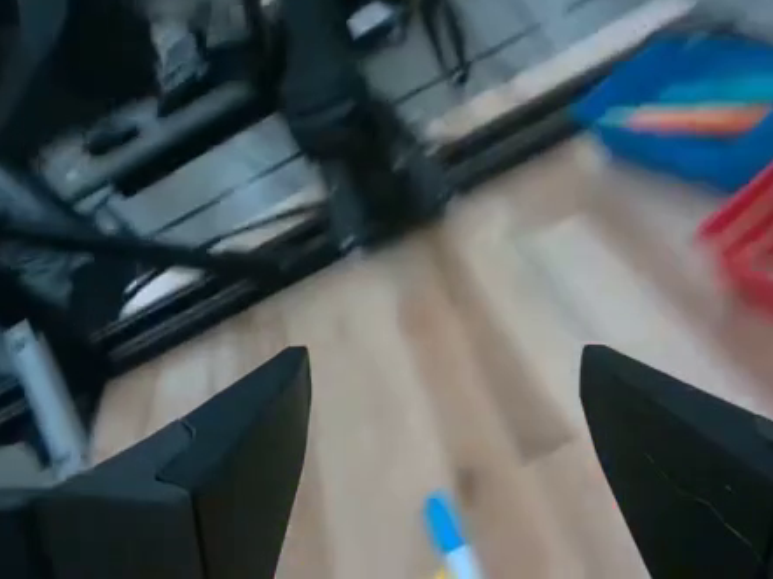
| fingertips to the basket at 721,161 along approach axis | 30.7 cm |
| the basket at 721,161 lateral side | Right |
